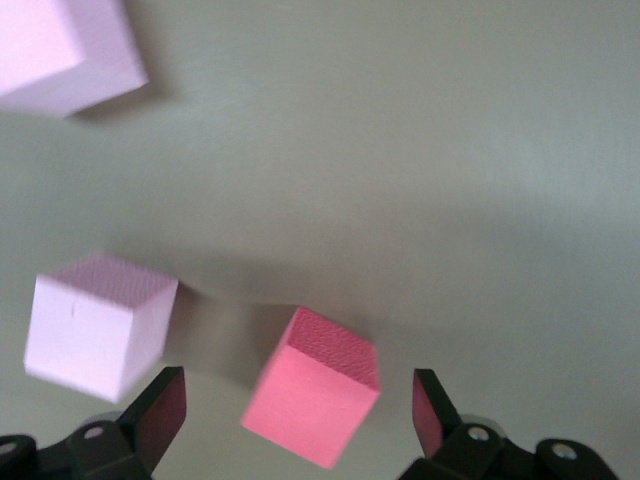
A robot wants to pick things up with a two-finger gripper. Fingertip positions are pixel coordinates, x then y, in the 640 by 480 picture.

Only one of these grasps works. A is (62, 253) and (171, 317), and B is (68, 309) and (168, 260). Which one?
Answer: A

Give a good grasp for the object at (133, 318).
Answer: [[57, 267], [159, 363]]

